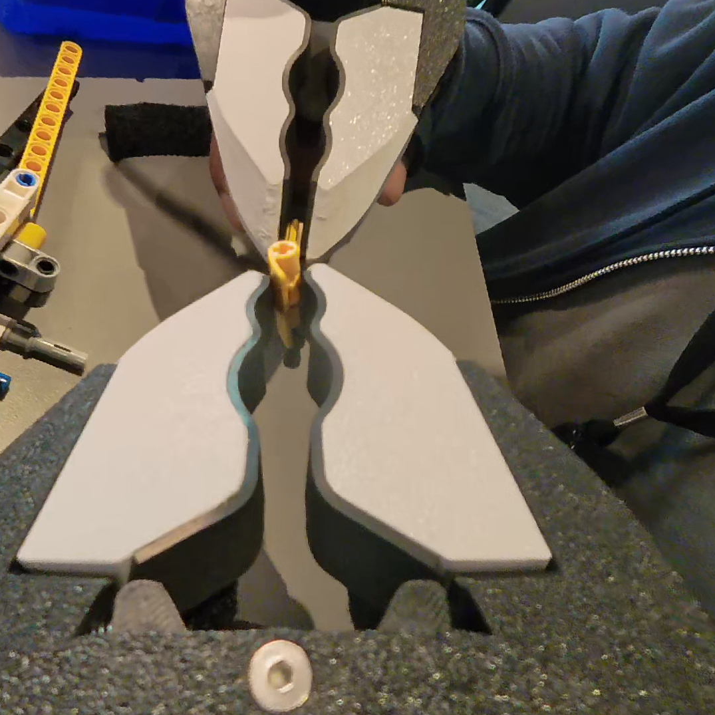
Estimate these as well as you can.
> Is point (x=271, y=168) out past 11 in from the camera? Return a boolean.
False
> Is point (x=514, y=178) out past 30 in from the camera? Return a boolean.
False
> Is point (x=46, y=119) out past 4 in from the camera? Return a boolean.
True
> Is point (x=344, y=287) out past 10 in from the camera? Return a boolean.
False
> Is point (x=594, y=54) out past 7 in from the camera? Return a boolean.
True
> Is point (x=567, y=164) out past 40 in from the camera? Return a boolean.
False
